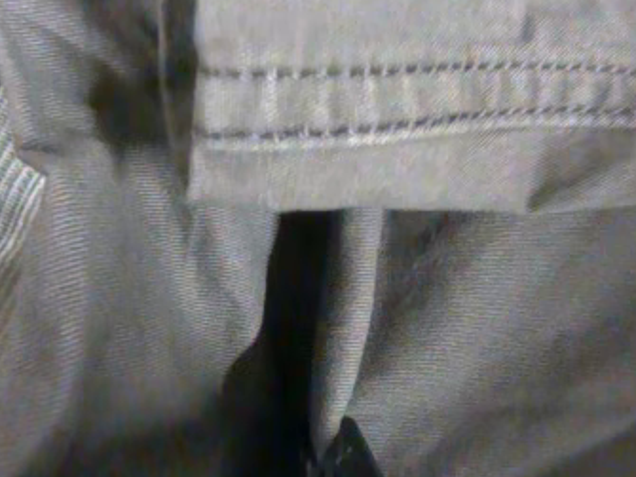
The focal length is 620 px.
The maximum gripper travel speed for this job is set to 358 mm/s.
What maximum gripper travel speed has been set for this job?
358 mm/s
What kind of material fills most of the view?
Greyish woven fabric
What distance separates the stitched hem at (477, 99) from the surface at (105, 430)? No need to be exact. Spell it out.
Eight centimetres
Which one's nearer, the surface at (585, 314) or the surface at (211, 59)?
The surface at (211, 59)
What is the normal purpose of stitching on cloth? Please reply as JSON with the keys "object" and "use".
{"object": "stitching", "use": "holding layers of cloth together"}
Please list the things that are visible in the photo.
The photo shows folded grey fabric, a flat strip of cloth with two rows of stitching, a ribbed patch at the left edge, and a dark gap between folds.
